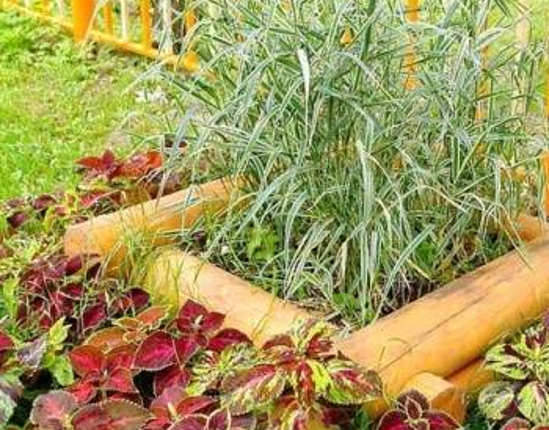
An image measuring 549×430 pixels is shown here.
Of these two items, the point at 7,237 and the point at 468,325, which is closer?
the point at 468,325

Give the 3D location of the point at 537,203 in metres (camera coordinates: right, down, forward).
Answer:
(0.71, -0.03, 3.07)

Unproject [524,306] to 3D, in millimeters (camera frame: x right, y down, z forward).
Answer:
(611, 224, 2770)

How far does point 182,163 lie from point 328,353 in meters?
0.80

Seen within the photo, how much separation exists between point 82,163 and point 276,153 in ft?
3.00

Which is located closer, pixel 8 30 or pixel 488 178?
pixel 488 178

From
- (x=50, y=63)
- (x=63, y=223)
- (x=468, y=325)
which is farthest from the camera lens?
(x=50, y=63)

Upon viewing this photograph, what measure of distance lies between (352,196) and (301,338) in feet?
1.59

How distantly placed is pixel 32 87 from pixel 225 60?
89.2 inches

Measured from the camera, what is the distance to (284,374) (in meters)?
2.36

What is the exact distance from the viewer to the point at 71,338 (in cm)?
286

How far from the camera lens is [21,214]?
132 inches

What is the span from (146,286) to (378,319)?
0.64 meters

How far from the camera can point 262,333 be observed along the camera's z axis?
2642 mm

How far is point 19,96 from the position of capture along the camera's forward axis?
4910mm

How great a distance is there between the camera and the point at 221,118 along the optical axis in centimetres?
287

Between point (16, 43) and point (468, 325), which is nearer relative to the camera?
point (468, 325)

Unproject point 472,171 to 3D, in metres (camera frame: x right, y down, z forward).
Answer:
(0.51, -0.11, 2.92)

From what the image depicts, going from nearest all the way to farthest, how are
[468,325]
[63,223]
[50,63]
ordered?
[468,325], [63,223], [50,63]

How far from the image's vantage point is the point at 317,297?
290cm

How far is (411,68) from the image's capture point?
2.85 meters

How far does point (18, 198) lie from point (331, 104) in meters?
1.19

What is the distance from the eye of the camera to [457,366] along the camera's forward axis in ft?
8.63
